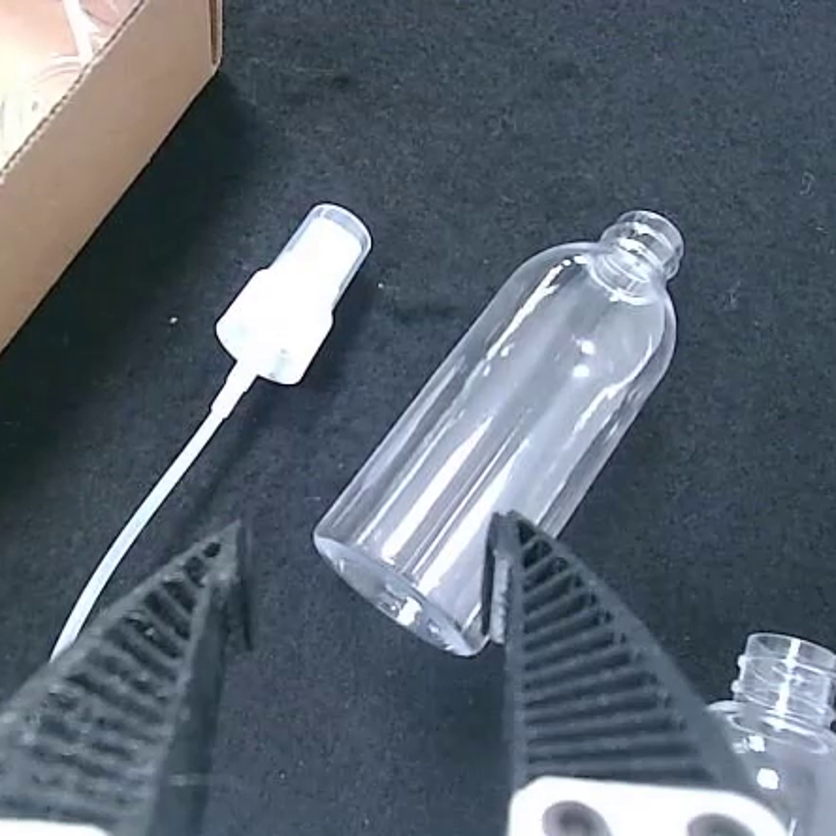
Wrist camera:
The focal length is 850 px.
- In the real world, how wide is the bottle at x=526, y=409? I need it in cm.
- 4.4 cm
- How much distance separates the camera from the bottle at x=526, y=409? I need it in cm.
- 18.4 cm
